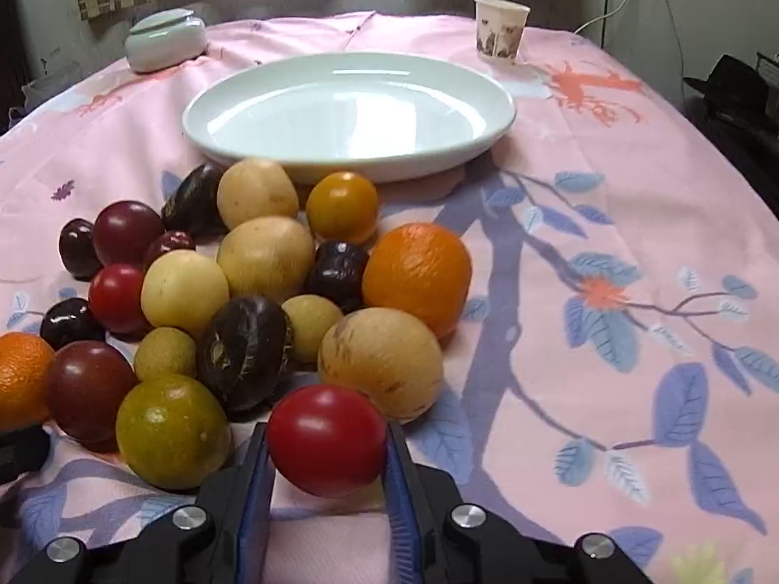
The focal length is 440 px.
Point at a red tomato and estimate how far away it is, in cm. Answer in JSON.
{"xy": [326, 440], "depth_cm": 10.0}
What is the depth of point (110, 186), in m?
0.30
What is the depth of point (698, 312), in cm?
16.2
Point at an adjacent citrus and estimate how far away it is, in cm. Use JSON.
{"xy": [170, 433], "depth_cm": 12.0}
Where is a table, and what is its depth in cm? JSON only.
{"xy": [655, 203], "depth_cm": 22.3}
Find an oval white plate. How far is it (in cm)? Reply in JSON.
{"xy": [478, 140], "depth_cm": 22.7}
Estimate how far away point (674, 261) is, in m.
0.19
